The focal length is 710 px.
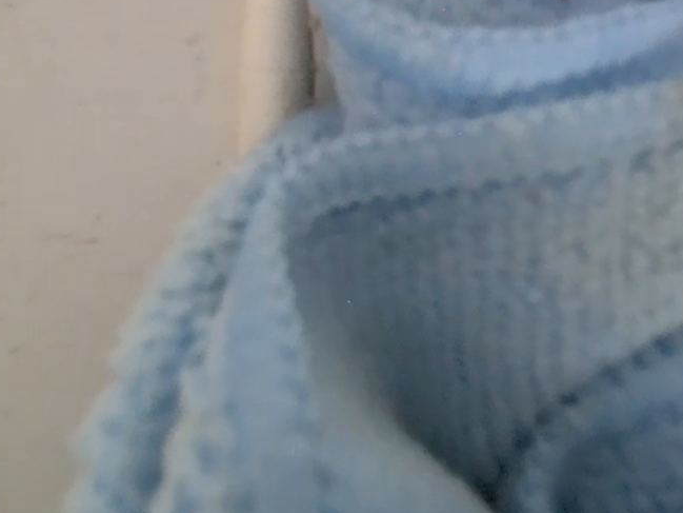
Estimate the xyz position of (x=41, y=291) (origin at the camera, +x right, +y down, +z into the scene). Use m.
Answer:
(-0.031, 0.003, 0.072)

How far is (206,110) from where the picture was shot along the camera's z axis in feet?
0.23

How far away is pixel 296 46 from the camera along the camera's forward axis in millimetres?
70

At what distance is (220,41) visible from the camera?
68 millimetres

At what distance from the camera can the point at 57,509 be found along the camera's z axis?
0.08 metres

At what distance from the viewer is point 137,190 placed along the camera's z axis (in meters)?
0.07

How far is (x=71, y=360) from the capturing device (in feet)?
0.25

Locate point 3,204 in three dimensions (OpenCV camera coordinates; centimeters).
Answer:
(-3.3, -0.5, 6.8)

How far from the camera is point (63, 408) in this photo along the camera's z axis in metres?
0.08

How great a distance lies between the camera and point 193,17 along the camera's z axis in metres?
0.07

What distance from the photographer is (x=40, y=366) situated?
2.97 inches
